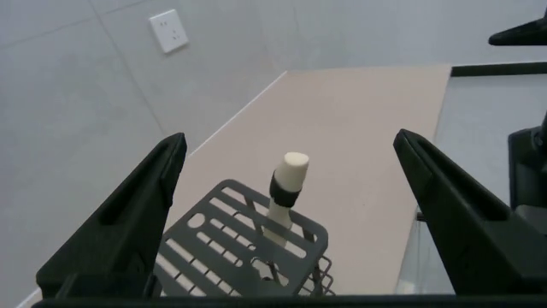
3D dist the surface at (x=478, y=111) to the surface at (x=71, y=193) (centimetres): 227
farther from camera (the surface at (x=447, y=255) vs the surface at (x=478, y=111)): surface at (x=478, y=111)
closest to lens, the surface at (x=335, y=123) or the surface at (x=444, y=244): surface at (x=444, y=244)
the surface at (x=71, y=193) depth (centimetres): 57
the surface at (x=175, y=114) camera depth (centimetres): 78
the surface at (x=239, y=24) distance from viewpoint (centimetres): 100
